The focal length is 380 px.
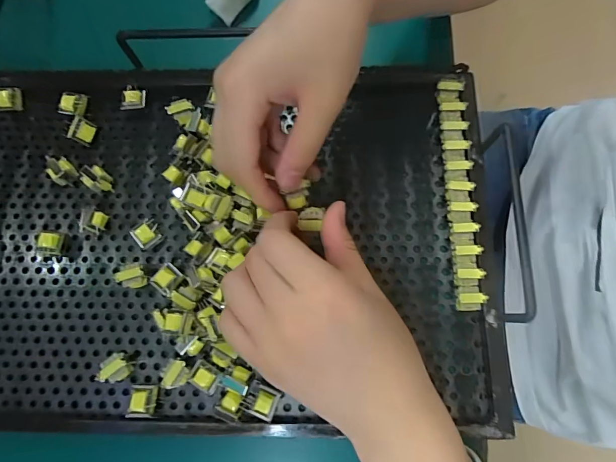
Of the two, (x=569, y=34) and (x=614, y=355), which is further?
(x=569, y=34)

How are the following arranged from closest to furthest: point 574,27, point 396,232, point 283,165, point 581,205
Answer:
1. point 283,165
2. point 396,232
3. point 581,205
4. point 574,27

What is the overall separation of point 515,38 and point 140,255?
2.866ft

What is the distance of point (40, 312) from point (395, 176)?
11.46 inches

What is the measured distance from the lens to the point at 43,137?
318mm

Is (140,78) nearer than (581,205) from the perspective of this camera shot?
Yes

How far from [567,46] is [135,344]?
982mm

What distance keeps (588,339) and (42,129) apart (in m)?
0.525

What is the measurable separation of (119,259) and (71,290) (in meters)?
0.041

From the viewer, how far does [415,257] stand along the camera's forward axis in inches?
11.28

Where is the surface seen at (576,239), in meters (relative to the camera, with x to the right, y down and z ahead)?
(0.265, 0.008, 0.371)

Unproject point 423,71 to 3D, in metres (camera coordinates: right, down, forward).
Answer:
(0.095, -0.130, 0.308)

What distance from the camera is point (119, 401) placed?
0.868ft

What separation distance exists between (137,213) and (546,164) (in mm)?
424

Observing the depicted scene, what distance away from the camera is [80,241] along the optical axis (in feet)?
0.968

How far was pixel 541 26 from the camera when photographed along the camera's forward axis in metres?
0.774

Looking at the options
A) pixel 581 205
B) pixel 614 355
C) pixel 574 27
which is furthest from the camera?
pixel 574 27

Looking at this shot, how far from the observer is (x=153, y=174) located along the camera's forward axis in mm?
309

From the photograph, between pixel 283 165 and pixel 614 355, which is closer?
pixel 283 165

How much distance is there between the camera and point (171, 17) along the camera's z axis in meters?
0.365

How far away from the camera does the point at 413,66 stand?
307mm

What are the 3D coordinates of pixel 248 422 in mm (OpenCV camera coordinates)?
(-39, 128, 251)

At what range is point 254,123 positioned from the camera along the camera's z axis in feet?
0.666
